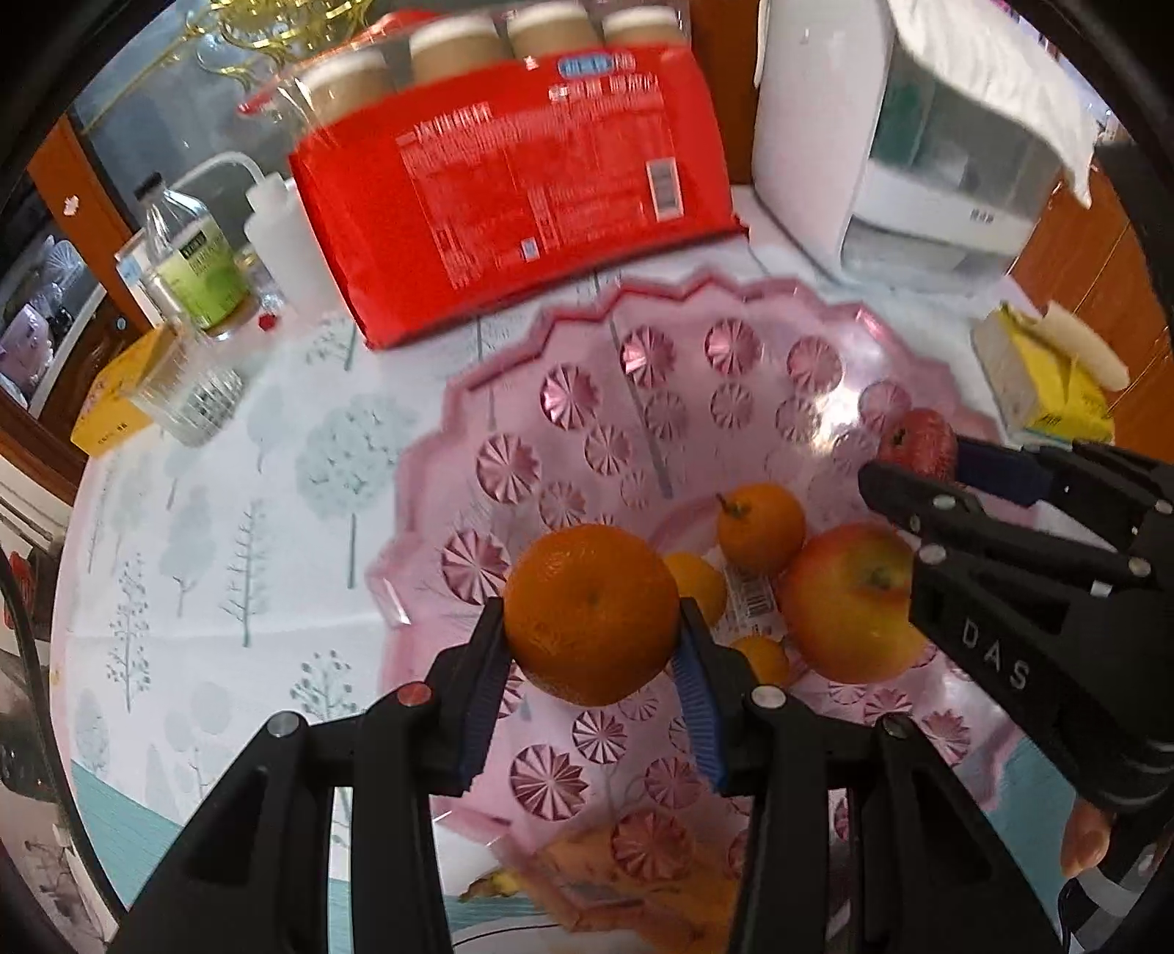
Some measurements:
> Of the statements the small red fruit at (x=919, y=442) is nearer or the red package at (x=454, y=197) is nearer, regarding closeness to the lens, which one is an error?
The red package is nearer.
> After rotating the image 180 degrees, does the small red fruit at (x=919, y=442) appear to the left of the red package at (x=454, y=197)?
Yes.
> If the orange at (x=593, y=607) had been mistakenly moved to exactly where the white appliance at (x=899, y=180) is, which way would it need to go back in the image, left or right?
Left.
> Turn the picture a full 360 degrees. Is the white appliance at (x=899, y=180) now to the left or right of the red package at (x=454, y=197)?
Right.
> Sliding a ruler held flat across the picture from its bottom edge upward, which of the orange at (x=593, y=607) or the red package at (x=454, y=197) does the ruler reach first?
The orange.
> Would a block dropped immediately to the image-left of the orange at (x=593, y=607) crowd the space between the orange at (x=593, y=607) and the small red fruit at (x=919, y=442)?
No.
